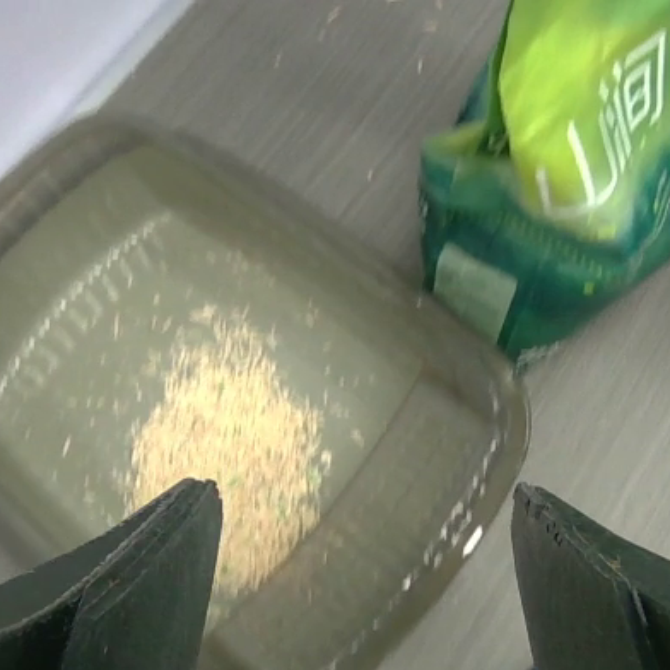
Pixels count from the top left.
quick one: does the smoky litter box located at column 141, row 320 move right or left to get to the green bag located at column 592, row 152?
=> Right.
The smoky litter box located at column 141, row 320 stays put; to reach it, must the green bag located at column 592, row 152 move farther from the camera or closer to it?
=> Farther.
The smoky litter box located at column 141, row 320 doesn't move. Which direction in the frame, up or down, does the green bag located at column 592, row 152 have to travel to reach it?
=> Down.
